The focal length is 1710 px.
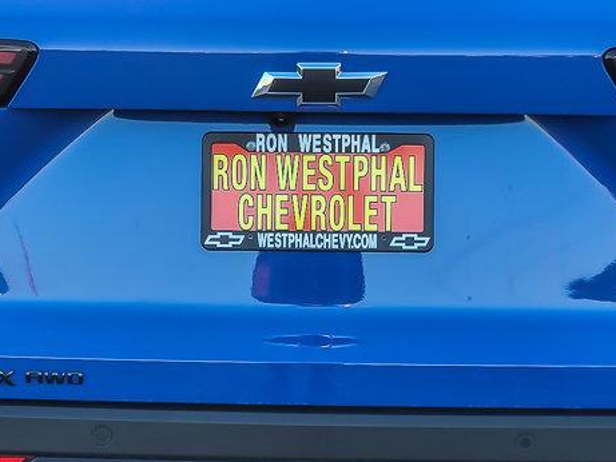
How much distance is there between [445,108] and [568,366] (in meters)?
0.43

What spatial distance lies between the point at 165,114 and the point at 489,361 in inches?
24.3

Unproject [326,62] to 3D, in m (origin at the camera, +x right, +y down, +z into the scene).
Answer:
(0.03, -0.25, 2.56)

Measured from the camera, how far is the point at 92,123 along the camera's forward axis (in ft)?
8.53

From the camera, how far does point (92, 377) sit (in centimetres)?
259

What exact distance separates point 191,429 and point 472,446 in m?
0.43

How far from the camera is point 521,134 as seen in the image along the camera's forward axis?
259 centimetres

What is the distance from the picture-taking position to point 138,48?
101 inches

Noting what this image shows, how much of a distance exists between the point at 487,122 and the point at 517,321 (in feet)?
1.00

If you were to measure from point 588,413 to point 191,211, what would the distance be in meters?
0.67

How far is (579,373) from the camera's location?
258 centimetres

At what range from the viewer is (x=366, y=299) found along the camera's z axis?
2.59m

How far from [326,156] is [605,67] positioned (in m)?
0.44

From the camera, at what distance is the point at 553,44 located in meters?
2.58

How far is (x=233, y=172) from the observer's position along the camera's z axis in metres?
2.57

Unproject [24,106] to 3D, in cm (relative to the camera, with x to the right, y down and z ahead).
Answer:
(-43, -19, 259)

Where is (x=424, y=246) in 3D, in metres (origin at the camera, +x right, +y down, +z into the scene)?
(0.18, 0.02, 2.59)

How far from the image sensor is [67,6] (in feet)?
8.63
